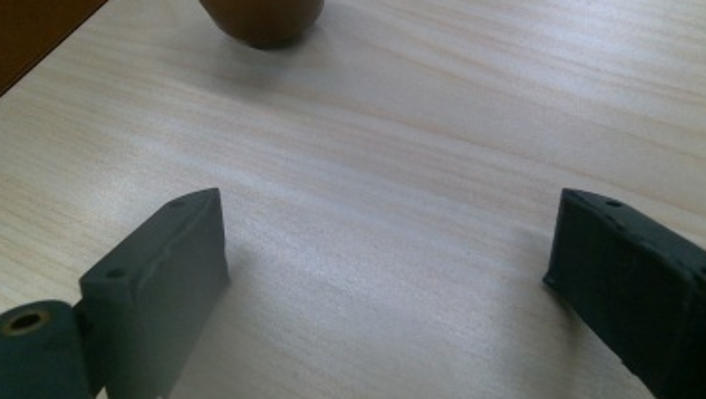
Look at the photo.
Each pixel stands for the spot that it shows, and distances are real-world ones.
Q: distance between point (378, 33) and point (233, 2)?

5 centimeters

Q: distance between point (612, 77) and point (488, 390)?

10 centimeters

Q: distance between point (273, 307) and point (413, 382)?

4 centimeters

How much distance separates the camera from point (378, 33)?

14 centimeters

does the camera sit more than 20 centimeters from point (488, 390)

No

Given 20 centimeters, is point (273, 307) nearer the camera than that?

Yes

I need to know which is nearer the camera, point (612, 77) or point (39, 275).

Point (39, 275)

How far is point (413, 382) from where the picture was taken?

9 centimeters

